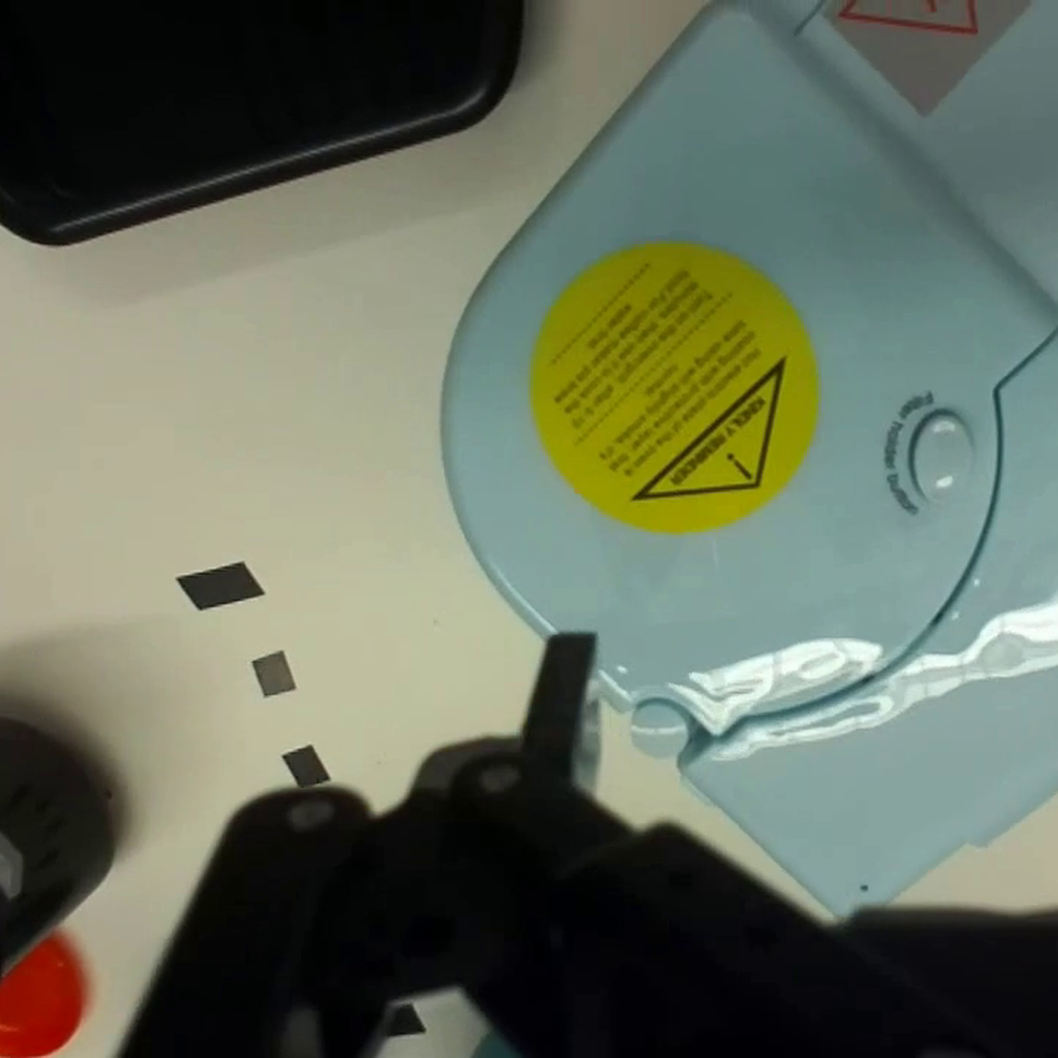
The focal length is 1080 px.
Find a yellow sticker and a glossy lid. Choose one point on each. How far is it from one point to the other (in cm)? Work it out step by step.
Yellow sticker: pixel (673, 388), depth ≈ 23.8 cm
Glossy lid: pixel (875, 324), depth ≈ 22.7 cm
Gap across the image ≈ 4.4 cm
Depth gap = 23.8 − 22.7 = 1.1 cm
Distance = √(gap across the image² + depth gap²) = √(4.4² + 1.1²) = 4.5 cm
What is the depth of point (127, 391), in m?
0.49
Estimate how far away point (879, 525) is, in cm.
23.8
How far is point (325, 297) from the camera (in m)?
0.46
